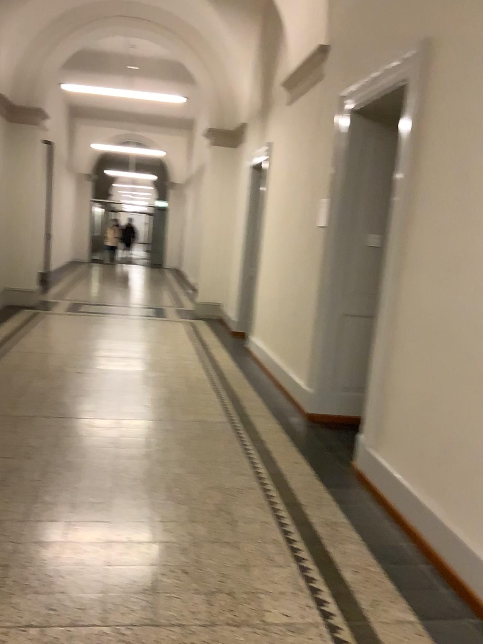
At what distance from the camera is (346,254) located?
4.74 metres

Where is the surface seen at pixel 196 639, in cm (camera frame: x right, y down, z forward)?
(-16, 111, 216)

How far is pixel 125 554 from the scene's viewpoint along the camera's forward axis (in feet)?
8.74

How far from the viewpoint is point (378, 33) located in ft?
14.4

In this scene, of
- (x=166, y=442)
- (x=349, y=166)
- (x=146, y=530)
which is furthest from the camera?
(x=349, y=166)

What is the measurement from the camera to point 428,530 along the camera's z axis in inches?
117

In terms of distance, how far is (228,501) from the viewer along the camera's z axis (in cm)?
329

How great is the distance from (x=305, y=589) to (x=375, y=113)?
3.35m

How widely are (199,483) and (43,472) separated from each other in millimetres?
870

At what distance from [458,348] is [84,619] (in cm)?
199

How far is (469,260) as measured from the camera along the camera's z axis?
9.55 feet

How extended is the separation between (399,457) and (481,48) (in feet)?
6.98

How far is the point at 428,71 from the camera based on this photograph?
352cm

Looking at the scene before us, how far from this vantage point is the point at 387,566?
9.06 feet

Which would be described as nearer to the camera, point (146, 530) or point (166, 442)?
point (146, 530)

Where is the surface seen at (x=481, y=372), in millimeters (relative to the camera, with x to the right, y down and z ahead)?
(1041, 218, 2731)

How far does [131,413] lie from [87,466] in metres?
1.07

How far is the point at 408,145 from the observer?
377 centimetres

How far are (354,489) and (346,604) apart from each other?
1173 millimetres

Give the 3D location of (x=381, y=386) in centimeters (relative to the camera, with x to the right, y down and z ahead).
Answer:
(85, 40, 383)

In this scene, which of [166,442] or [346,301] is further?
[346,301]

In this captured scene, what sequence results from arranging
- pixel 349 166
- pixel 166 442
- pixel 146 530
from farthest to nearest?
pixel 349 166 → pixel 166 442 → pixel 146 530
